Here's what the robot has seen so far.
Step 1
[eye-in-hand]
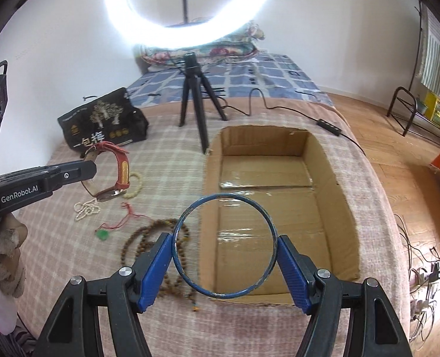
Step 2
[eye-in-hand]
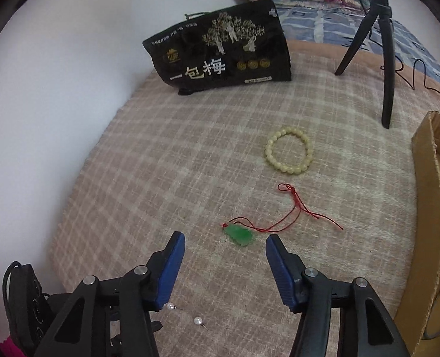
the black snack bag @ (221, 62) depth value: 26 centimetres
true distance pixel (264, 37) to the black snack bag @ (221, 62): 9 centimetres
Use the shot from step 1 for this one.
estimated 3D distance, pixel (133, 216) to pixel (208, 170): 15 centimetres
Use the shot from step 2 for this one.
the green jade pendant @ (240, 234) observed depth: 17 centimetres
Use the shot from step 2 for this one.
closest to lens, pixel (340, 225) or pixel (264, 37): pixel (340, 225)
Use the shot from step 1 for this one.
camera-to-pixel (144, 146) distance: 40 centimetres
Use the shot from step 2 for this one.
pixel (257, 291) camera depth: 14 centimetres
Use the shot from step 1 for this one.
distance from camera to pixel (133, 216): 28 centimetres
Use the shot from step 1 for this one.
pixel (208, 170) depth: 25 centimetres
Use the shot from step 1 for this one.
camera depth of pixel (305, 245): 21 centimetres
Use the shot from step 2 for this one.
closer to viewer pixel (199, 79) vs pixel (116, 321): pixel (116, 321)
